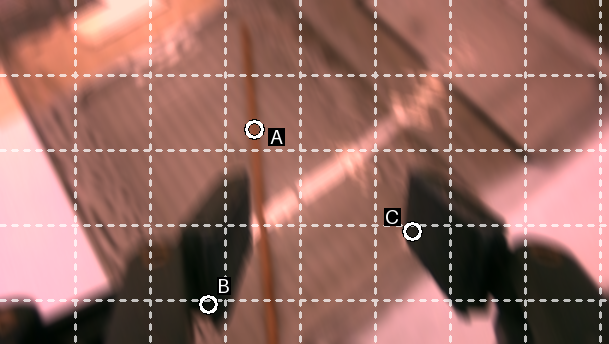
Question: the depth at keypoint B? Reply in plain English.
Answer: 2.8in.

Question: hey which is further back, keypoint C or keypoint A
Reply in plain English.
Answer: Keypoint A is further.

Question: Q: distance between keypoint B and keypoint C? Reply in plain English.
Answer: About 2.4in apart.

